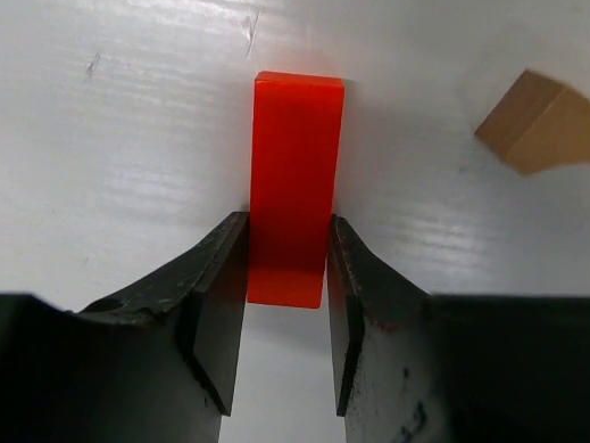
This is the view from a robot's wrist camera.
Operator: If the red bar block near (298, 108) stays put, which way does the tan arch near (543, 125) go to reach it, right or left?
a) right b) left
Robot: b
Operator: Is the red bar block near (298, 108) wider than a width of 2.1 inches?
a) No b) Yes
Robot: a
